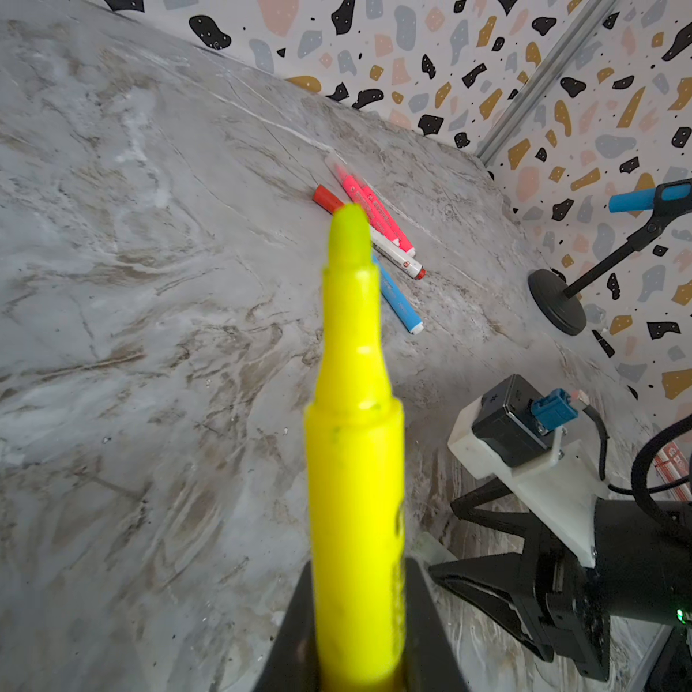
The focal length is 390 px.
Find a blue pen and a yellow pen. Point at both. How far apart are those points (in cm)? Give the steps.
Blue pen: pixel (392, 292), depth ≈ 39.1 cm
Yellow pen: pixel (353, 414), depth ≈ 5.2 cm
Difference in the image plane ≈ 7.4 cm
Depth difference = 39.1 − 5.2 = 33.9 cm
Distance = √(difference in the image plane² + depth difference²) = √(7.4² + 33.9²) = 34.7 cm
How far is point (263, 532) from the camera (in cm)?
22.8
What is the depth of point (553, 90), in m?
0.722
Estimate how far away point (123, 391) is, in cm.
22.4
